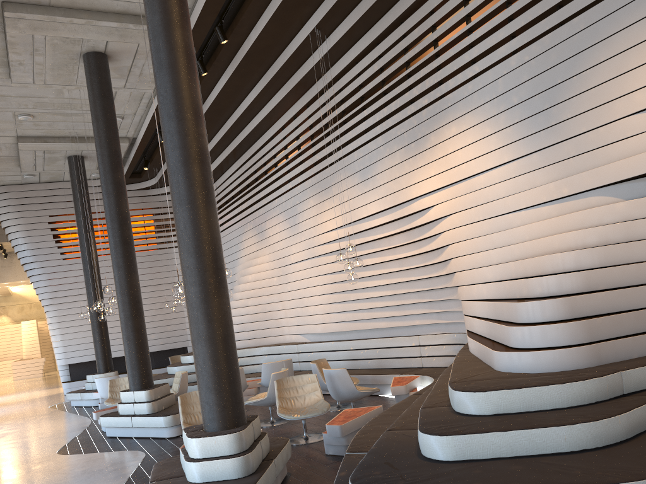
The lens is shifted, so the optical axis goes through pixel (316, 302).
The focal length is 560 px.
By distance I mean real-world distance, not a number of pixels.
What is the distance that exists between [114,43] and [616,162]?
728 centimetres

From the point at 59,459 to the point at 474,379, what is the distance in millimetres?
6167

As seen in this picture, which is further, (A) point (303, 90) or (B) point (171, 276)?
(B) point (171, 276)

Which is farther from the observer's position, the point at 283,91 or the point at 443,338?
the point at 283,91

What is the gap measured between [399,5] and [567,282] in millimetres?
4662

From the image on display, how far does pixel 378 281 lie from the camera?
9.15 meters

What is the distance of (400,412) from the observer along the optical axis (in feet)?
19.5

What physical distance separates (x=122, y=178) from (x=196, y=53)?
239cm

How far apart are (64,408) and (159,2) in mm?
11252

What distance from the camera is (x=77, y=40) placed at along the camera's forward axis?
8.21 m

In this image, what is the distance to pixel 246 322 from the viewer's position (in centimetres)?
1233

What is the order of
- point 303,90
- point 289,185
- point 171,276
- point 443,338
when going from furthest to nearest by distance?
point 171,276 > point 289,185 > point 303,90 > point 443,338

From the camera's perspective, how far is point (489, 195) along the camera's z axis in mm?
6298

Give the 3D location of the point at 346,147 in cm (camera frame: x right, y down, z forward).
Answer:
(48, -246, 887)

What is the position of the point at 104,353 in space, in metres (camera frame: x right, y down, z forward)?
(-5.11, 1.23, 13.40)

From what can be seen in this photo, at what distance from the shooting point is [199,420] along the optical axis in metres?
6.97

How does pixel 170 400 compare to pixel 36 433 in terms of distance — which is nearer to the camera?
pixel 170 400

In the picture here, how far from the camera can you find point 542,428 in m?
3.35

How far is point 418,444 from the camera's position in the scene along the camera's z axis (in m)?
3.98

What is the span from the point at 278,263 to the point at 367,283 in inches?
119

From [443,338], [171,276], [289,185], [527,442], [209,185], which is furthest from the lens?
[171,276]

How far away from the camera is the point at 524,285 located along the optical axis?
4.90 metres

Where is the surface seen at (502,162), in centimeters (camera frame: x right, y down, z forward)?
(203, -152, 607)
